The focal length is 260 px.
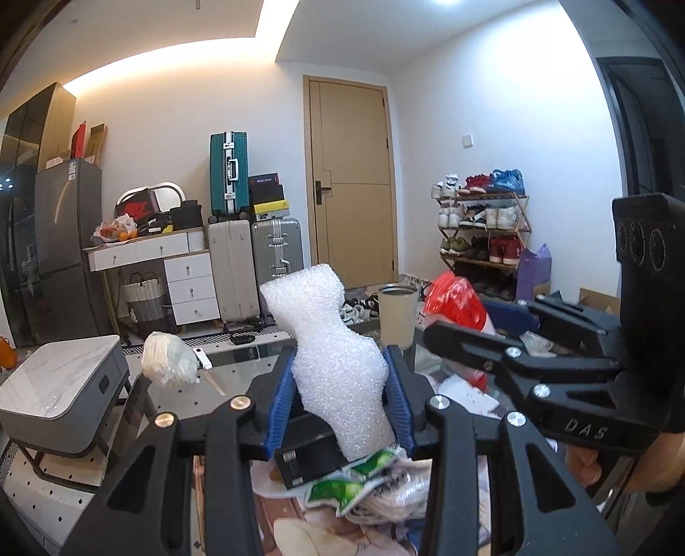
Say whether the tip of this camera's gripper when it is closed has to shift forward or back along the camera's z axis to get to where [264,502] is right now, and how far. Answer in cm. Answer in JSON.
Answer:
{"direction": "forward", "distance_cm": 7.2}

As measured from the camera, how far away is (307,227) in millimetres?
2275

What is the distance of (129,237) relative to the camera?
4.436ft

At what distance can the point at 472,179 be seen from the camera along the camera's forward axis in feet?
4.876

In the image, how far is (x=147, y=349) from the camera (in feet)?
1.244

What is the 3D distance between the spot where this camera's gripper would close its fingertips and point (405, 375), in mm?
45

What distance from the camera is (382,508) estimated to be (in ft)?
0.548

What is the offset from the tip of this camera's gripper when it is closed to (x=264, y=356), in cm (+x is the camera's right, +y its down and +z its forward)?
(-16.7, 12.4, 42.1)

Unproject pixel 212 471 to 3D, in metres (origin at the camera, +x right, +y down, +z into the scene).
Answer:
(-0.031, 0.045, 0.046)

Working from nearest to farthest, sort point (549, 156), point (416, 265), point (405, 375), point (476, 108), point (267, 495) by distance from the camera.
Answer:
1. point (405, 375)
2. point (267, 495)
3. point (549, 156)
4. point (476, 108)
5. point (416, 265)

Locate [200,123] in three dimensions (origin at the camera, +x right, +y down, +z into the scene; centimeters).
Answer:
(-117.8, -134.7, 167.4)

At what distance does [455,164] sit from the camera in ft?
5.914

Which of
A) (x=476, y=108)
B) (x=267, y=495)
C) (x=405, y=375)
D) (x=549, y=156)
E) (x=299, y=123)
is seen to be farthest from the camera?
(x=299, y=123)

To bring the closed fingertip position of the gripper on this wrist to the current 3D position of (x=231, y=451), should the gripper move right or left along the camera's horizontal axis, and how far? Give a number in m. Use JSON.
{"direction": "left", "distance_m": 0.028}

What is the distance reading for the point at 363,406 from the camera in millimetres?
94

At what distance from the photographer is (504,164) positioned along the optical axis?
1383mm

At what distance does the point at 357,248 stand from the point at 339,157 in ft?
2.917

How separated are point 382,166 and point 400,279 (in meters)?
1.170

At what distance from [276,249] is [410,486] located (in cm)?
167.7

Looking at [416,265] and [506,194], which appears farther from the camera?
[416,265]

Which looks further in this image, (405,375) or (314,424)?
(314,424)

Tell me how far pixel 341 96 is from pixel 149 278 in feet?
7.612

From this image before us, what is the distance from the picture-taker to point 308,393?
98 millimetres

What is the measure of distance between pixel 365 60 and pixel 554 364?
289.4cm

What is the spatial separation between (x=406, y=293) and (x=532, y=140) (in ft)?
5.020

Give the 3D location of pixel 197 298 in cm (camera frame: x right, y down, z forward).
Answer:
(-97.6, 9.7, 161.0)

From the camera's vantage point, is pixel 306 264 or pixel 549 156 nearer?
pixel 549 156
